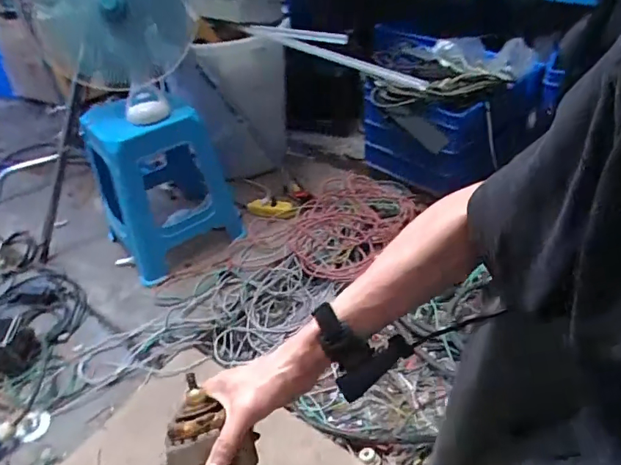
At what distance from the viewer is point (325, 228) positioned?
1.620m

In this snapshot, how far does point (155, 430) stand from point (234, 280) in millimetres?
504

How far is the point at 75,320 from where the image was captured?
4.596ft

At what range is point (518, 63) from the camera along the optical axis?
163.7 cm

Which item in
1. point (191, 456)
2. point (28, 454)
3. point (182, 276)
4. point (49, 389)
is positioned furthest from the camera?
point (182, 276)

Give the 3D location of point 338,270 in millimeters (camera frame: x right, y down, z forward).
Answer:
(88, 122, 1493)

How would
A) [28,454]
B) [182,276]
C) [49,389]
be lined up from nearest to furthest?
[28,454] < [49,389] < [182,276]

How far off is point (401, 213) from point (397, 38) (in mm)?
1169

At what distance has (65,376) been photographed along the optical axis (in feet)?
4.083

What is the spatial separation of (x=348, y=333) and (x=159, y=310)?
1.082 m

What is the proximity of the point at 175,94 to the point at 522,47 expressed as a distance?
1.239 meters

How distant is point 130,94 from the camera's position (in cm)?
140.1

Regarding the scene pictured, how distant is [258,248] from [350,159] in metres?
0.718

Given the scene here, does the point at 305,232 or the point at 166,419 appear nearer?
the point at 166,419

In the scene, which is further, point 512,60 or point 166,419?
point 512,60

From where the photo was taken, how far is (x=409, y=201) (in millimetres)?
1734

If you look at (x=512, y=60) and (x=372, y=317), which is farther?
(x=512, y=60)

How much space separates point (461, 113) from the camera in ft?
5.110

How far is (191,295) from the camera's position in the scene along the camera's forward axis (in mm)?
1456

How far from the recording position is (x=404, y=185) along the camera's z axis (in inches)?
73.13

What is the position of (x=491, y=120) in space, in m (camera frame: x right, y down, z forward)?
(0.643, -0.398, 1.650)

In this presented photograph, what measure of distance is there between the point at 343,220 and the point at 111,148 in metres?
0.780

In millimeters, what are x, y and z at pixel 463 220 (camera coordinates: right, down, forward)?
(149, -12, 453)
